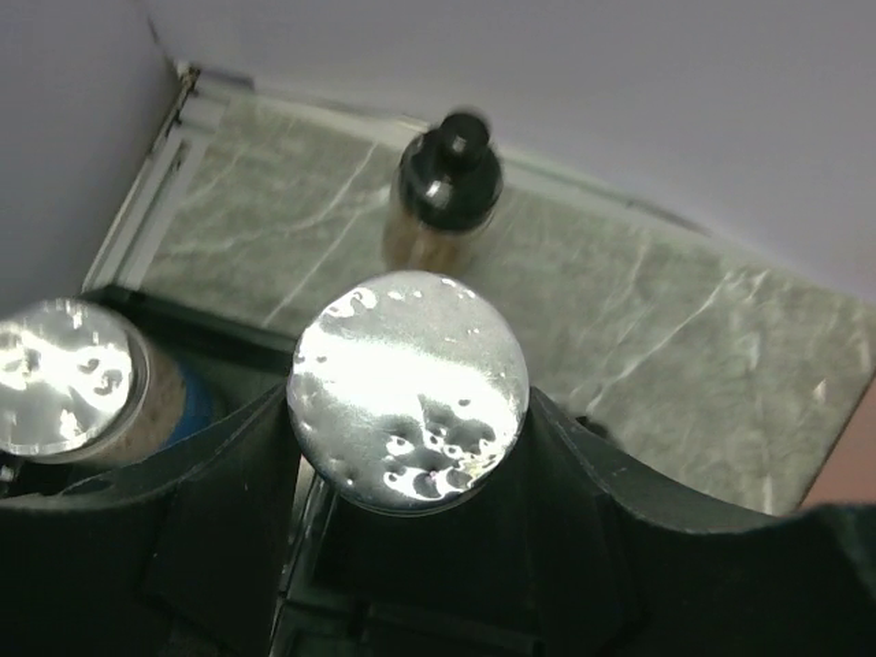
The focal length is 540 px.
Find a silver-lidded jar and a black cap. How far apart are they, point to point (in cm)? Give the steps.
Silver-lidded jar: at (408, 389), depth ≈ 11.9 cm
Black cap: at (448, 170), depth ≈ 28.0 cm
Offset across the image ≈ 9.8 cm
Depth offset = 28.0 − 11.9 = 16.1 cm
Distance = √(offset across the image² + depth offset²) = √(9.8² + 16.1²) = 18.8 cm
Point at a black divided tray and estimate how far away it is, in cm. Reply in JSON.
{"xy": [326, 616], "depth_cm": 24.3}
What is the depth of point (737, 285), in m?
0.429
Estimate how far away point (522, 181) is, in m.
0.427
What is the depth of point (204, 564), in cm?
7.7
